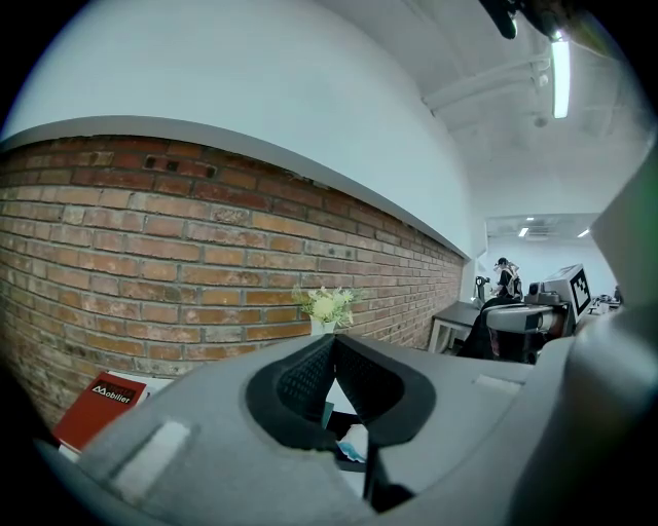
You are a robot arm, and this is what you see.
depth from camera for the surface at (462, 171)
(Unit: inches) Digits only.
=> 66.6
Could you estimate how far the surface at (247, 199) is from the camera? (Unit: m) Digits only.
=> 0.416
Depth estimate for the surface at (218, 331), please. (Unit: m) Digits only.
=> 0.375
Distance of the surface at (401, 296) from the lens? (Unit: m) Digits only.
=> 0.916
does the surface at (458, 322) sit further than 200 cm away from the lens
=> Nope.
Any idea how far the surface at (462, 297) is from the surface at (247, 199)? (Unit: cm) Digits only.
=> 295.0
